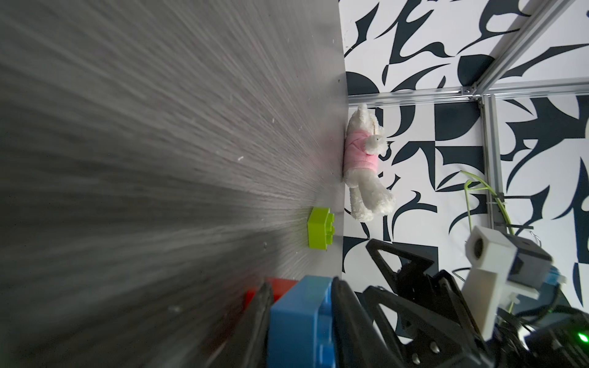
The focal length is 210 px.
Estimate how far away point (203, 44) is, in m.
0.069
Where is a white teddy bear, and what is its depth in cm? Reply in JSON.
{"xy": [371, 197], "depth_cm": 48.0}
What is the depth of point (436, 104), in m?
0.691
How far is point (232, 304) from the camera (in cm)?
9.2
